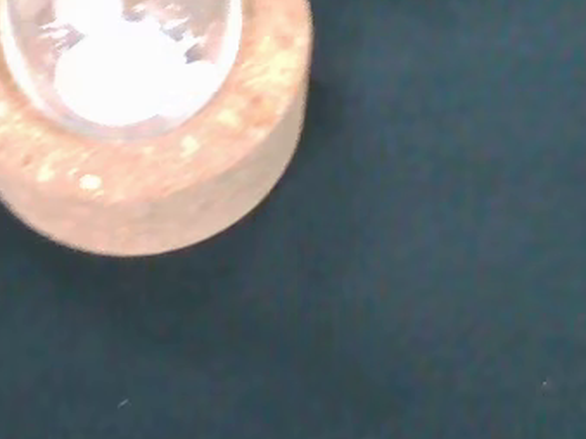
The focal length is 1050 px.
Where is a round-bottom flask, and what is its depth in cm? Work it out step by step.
Pixel: (121, 12)
Edges: (2, 5), (241, 5)
Apparent size = 241 - 2 = 239 px
Real size ≈ 4.9 cm
Depth = focal length * real size / apparent size = 1050 * 4.9 / 239 = 21.5 cm
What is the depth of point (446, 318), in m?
0.23
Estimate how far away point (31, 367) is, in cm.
22.8
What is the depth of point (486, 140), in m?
0.24
